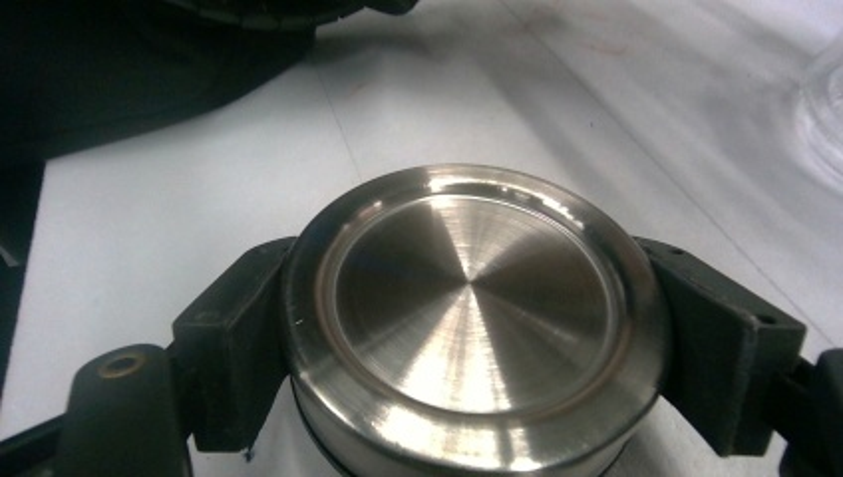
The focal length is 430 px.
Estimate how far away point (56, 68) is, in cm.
15.5
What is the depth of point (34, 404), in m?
0.110
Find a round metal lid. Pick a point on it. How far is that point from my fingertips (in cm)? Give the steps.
Where the fingertips would meet: pixel (454, 263), depth ≈ 11.2 cm
Round metal lid: pixel (476, 326), depth ≈ 7.1 cm
Forward = object depth - fingertip depth = 7.1 - 11.2 = -4.1 cm
Right of the fingertips ≈ 0.0 cm
Down from the fingertips ≈ 0.8 cm
Straight-line distance = √(forward² + right² + down²) = √((-4.1)² + 0.0² + 0.8²) = 4.2 cm
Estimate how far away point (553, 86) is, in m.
0.165
